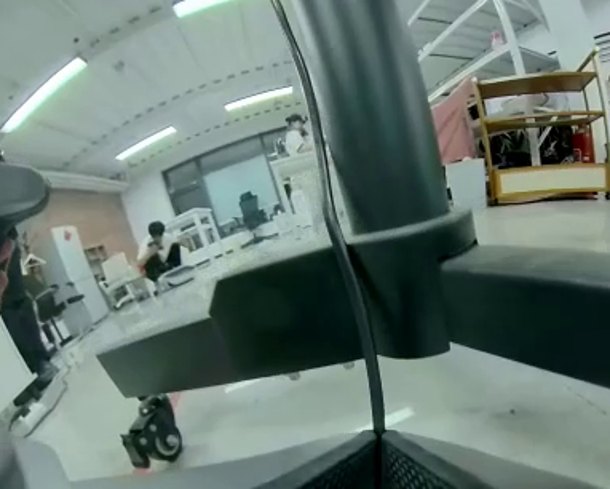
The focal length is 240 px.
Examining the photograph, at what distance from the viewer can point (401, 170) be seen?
0.337 ft

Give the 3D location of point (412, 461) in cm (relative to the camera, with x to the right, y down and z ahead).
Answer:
(3.4, 7.5, 5.6)

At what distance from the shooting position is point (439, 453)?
0.057m

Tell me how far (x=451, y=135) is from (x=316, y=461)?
5.565 feet

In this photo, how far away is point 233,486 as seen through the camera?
4.8cm

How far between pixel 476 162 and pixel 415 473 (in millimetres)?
1374

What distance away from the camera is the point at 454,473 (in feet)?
0.137

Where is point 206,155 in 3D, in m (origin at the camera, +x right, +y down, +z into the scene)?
(-2.155, -1.953, 5.485)

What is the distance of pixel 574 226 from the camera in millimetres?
436

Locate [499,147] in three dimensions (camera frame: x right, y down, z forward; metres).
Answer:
(1.422, -0.865, 1.519)

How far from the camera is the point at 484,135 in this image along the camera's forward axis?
3.468ft

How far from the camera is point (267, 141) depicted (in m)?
5.333

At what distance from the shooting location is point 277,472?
2.26 inches

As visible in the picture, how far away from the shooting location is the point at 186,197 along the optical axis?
5638 mm
